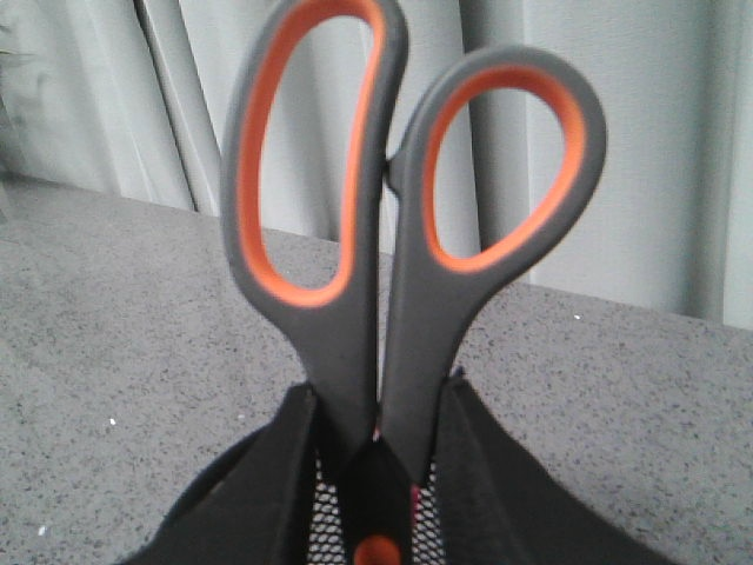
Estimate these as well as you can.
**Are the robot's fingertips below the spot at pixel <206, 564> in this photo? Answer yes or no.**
No.

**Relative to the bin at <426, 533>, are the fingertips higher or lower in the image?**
The fingertips are higher in the image.

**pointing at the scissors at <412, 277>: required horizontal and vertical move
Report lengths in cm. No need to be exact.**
Needs 1 cm right and 3 cm up to point at the scissors at <412, 277>.

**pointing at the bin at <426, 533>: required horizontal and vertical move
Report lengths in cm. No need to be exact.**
Needs 1 cm right and 4 cm down to point at the bin at <426, 533>.

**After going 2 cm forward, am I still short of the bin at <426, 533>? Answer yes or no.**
no

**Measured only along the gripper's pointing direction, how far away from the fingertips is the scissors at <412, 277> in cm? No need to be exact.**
About 1 cm along the axis.

